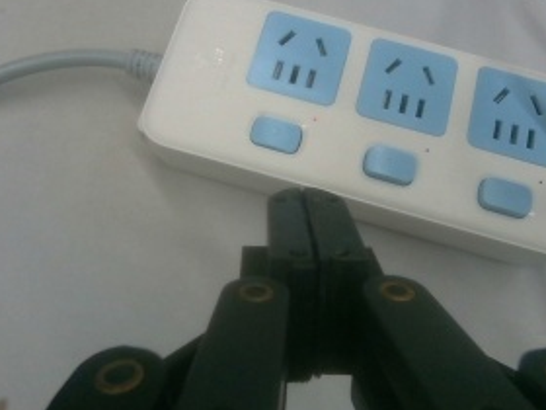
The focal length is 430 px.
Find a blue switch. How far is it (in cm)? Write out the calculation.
Location: (504, 196)
Edge pixels: (478, 189), (530, 204)
Apparent size = sqrt((530 - 478)^2 + (204 - 189)^2) = 54 px
Actual size ≈ 1.9 cm
Depth = focal length * actual size / apparent size = 430 * 1.9 / 54 = 15.1 cm
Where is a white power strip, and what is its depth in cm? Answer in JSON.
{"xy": [307, 100], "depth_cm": 15.7}
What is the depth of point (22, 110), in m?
0.18
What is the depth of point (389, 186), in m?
0.15
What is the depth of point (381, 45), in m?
0.16
